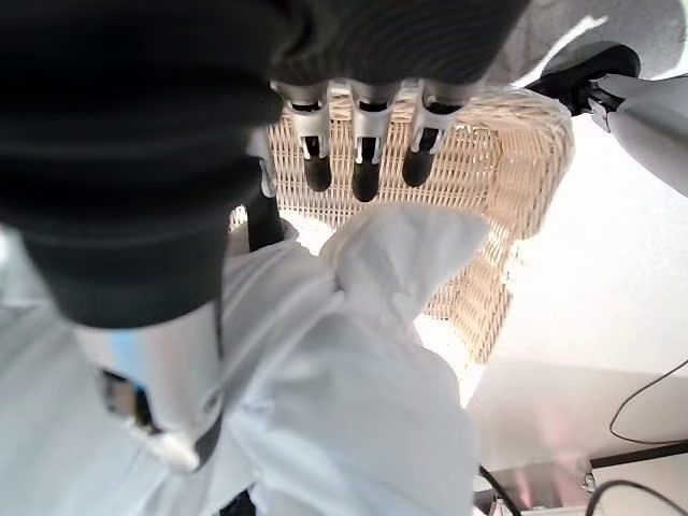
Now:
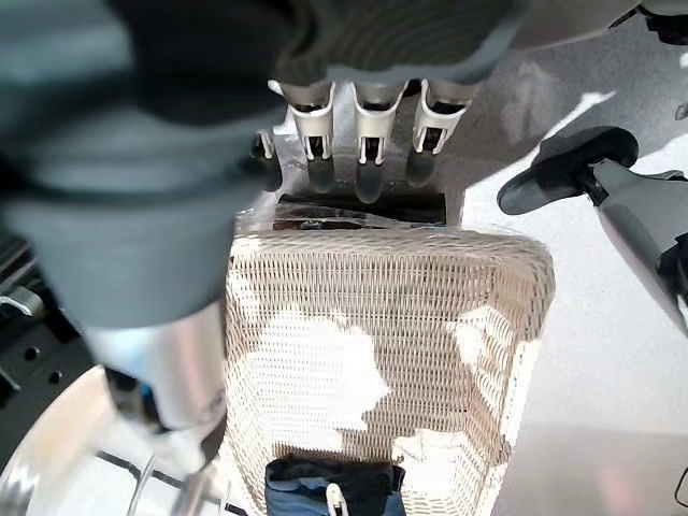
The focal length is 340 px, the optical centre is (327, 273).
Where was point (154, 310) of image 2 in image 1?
on the gripper
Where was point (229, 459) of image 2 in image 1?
hidden
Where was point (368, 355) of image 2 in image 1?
hidden
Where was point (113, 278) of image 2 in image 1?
moved
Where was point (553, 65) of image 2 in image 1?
out of view
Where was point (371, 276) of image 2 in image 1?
hidden
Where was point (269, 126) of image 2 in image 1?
on the gripper
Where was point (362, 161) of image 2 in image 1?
on the gripper
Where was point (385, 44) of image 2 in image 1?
on the gripper
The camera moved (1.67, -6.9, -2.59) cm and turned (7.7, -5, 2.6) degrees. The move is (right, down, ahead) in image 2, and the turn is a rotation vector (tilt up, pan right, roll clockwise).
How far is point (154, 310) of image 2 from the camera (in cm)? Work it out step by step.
Same point in image 1: it moves with the camera, so can't triangulate
Depth ≈ 6.5 cm
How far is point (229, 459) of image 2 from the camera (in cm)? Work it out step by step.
Same point in image 1: hidden, so can't triangulate
Depth ≈ 44.1 cm
